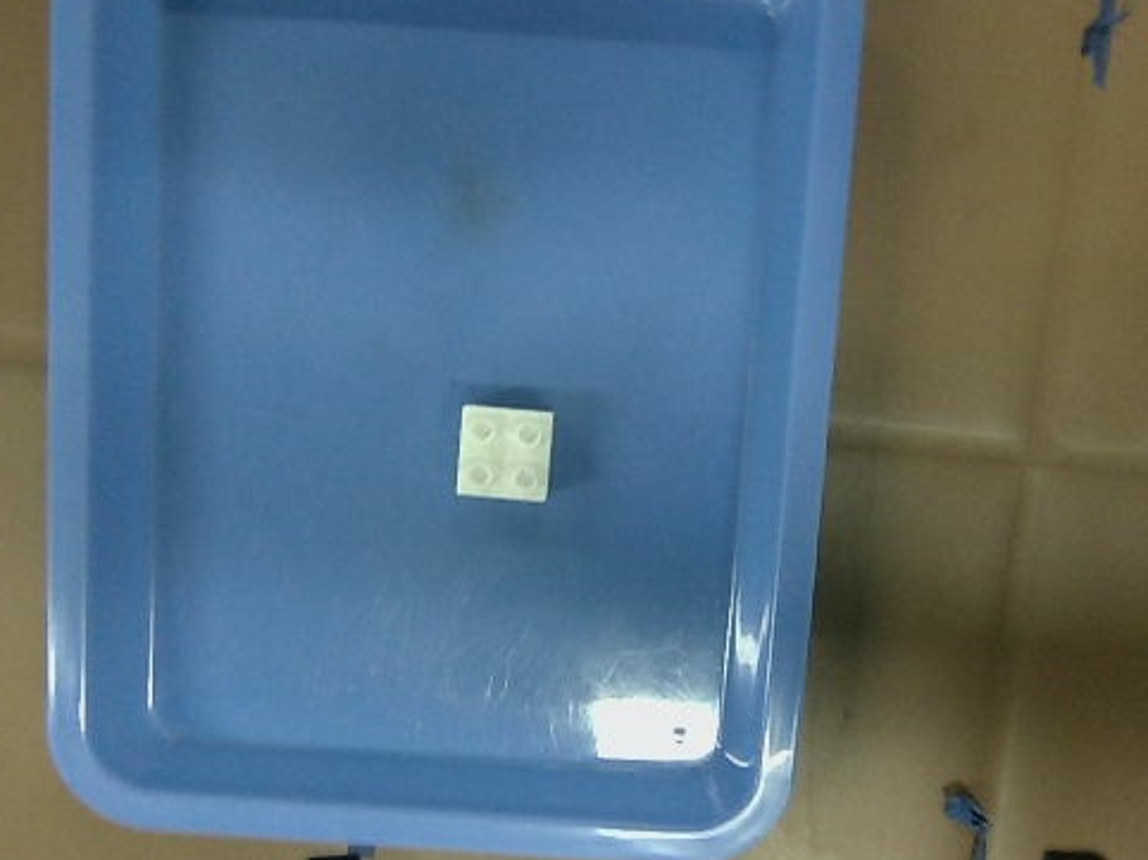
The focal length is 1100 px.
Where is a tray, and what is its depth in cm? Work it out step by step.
Position in the image: (82, 491)
Edge pixels: (49, 372), (832, 381)
Size in the image = sqrt((832 - 49)**2 + (381 - 372)**2) = 783 px
Actual size ~ 27.1 cm
Distance from the camera = focal length * actual size / size in the image = 1100 * 27.1 / 783 = 38.1 cm
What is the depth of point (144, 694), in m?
0.420
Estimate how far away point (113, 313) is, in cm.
39.0
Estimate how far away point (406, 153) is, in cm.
40.5
